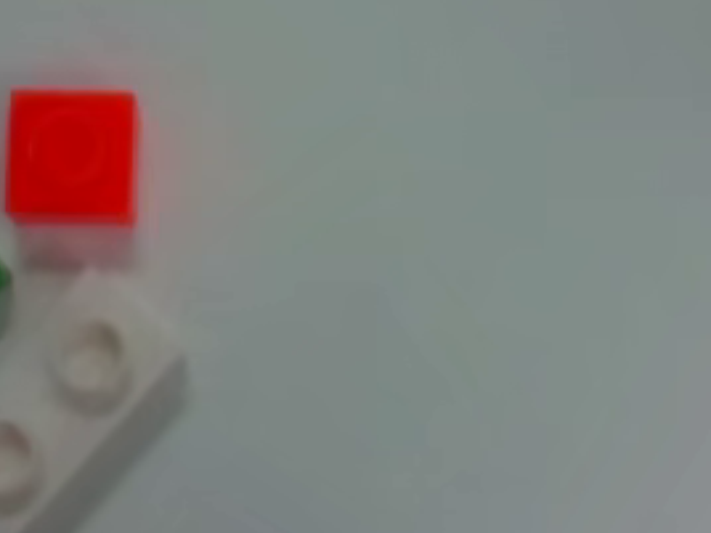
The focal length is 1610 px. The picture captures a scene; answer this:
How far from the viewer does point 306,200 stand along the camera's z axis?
202 millimetres

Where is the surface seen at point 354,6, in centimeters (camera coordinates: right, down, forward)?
(0.0, -3.3, 20.5)

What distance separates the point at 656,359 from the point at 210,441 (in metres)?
0.055

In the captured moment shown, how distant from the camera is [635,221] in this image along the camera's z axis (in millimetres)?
205

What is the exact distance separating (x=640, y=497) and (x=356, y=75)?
62 millimetres

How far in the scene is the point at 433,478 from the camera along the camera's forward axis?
0.200 m

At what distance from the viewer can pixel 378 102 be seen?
204 millimetres

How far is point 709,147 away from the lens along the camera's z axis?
20.6cm

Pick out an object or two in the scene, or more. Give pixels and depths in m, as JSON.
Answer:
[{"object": "red block", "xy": [70, 152], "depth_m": 0.193}, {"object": "white block", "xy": [54, 412], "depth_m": 0.188}]

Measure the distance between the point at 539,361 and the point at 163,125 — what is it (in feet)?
0.181

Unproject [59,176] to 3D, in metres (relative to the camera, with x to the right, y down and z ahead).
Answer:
(-0.036, -0.011, 0.192)

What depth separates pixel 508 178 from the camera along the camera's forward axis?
20.4 centimetres

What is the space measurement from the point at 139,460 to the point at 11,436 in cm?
1.8

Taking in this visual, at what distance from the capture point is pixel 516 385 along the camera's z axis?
0.662 ft

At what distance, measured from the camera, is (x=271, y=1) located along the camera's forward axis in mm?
204
